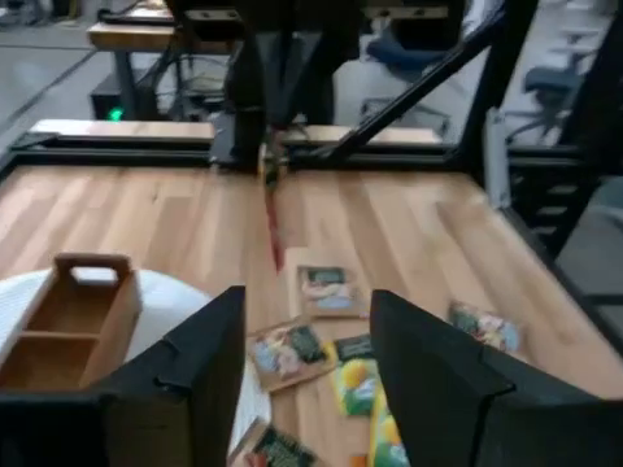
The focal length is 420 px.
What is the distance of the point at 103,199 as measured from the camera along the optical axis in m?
0.57

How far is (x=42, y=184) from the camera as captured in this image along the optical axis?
585mm

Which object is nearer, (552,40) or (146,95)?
(146,95)

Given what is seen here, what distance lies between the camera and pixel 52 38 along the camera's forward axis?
173.71 inches

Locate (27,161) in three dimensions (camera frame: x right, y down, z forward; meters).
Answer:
(-0.446, -0.114, 0.625)

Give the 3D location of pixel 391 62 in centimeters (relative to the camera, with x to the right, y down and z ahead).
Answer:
(54.0, -117.0, 293.0)

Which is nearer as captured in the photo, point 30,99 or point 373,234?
point 373,234

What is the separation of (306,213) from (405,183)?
0.617 ft

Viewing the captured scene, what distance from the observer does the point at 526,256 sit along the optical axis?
1.803ft

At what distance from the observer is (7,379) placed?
297mm

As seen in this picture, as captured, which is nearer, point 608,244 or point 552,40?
point 608,244

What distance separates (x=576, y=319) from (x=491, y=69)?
367 millimetres

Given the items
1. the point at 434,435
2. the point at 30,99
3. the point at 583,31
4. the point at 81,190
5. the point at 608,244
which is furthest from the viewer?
the point at 583,31

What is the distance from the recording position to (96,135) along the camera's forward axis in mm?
692

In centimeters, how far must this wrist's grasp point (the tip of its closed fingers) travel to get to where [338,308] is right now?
33.4

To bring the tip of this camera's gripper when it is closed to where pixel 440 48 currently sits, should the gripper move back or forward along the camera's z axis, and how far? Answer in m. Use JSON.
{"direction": "forward", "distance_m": 0.163}

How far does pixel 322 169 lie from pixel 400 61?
8.185 ft

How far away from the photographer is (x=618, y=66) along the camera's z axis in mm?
735

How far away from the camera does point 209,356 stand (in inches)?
2.63

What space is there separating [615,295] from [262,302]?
192.5 cm

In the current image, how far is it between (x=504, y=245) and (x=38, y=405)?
0.60 metres

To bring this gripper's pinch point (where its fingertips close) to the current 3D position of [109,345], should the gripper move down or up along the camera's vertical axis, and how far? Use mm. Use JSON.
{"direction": "down", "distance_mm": 72}

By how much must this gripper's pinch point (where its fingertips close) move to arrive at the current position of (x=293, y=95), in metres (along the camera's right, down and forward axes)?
(-0.012, -0.101, 0.136)

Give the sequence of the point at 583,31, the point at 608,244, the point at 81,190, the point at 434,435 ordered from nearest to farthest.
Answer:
the point at 434,435, the point at 81,190, the point at 608,244, the point at 583,31

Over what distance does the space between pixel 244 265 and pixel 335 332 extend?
0.14 m

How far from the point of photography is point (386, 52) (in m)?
2.92

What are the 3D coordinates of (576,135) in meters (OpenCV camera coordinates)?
(0.472, -0.175, 0.784)
